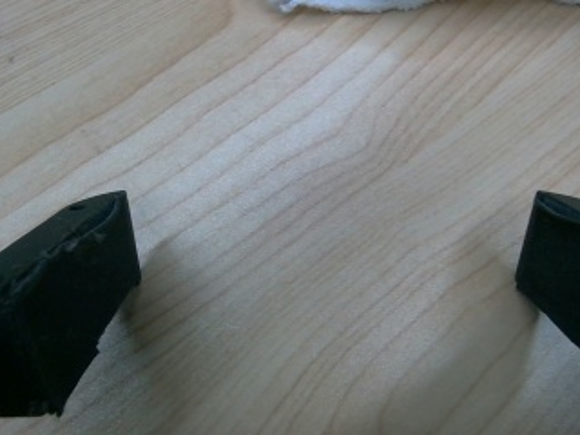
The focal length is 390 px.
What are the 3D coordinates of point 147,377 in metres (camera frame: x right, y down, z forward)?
(-0.032, 0.036, 0.088)

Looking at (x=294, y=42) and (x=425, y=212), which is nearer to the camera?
(x=425, y=212)

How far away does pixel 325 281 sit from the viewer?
95 mm

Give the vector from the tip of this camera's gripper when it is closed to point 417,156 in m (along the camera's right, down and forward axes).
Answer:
(0.028, -0.012, 0.001)

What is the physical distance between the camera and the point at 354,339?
0.295 ft

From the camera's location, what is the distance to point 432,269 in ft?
0.315

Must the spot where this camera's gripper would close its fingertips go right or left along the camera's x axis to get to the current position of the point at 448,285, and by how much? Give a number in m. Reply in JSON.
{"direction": "right", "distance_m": 0.031}

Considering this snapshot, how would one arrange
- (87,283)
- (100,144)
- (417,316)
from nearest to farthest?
(87,283) < (417,316) < (100,144)

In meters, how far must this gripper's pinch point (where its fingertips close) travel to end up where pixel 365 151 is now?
0.020

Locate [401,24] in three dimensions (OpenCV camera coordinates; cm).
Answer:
(3.7, -6.3, 12.8)

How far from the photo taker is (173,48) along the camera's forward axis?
0.411 ft

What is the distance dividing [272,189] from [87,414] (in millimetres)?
67

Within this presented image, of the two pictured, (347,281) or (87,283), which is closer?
(87,283)

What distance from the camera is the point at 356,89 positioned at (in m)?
0.118

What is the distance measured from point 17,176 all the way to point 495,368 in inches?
5.16

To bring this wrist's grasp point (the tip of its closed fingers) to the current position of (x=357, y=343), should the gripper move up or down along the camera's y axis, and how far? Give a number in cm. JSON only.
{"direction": "down", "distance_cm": 3.3}

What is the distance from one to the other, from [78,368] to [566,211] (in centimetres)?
9.1

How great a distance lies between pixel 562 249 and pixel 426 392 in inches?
1.61

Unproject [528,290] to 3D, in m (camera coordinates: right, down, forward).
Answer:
(0.056, 0.017, 0.090)

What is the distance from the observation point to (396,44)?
4.89 inches

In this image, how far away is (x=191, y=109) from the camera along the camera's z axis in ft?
0.381

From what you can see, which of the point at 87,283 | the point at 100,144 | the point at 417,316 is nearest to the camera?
the point at 87,283

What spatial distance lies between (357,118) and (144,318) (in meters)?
0.078

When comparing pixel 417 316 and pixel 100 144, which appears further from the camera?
pixel 100 144

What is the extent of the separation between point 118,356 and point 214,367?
0.022 meters

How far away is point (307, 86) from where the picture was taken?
0.118m

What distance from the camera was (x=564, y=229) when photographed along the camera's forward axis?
71mm
